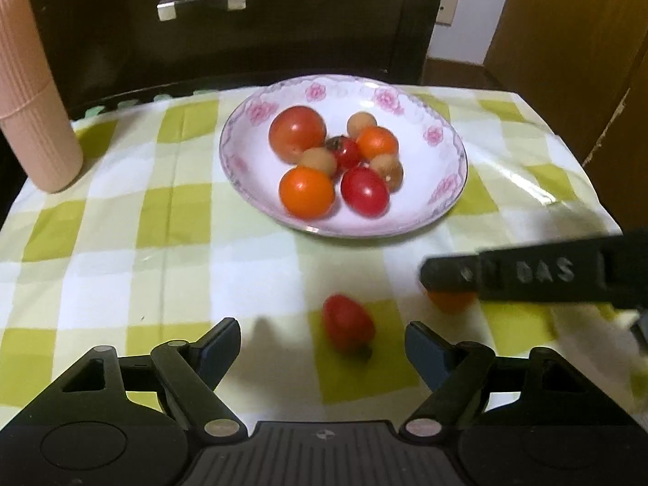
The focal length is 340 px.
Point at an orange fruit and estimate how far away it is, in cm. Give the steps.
Location: (306, 189)
Edge pixels: (279, 184), (333, 202)
Size in pixels = √((333 − 279)² + (202 − 184)²) = 57 px
Real size ≈ 3.5 cm
Depth = focal length × real size ÷ size in pixels = 340 × 3.5 ÷ 57 = 20.9 cm
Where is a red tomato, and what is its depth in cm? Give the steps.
Location: (365, 193)
Edge pixels: (345, 172), (384, 211)
Size in pixels = √((384 − 345)² + (211 − 172)²) = 55 px
Real size ≈ 3.6 cm
Depth = focal length × real size ÷ size in pixels = 340 × 3.6 ÷ 55 = 22.3 cm
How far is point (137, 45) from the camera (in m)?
0.288
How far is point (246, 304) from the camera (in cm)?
20.1
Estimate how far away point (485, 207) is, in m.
0.258
